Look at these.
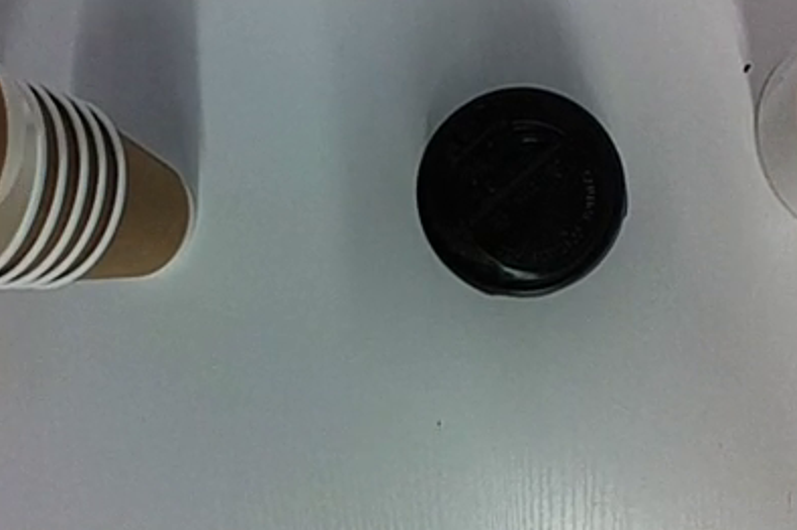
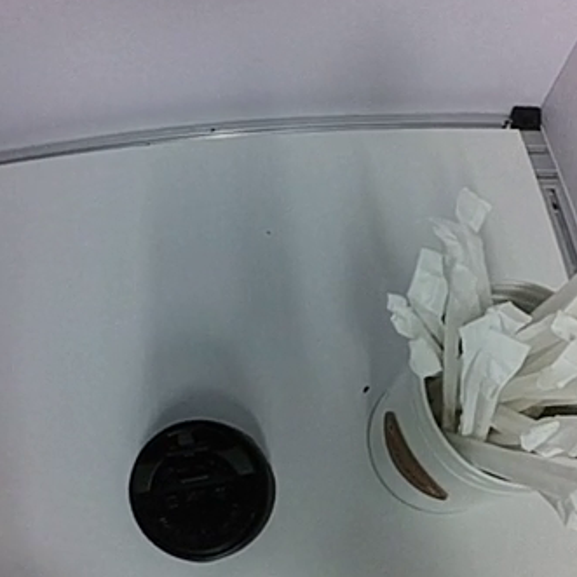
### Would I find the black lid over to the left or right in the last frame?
Left.

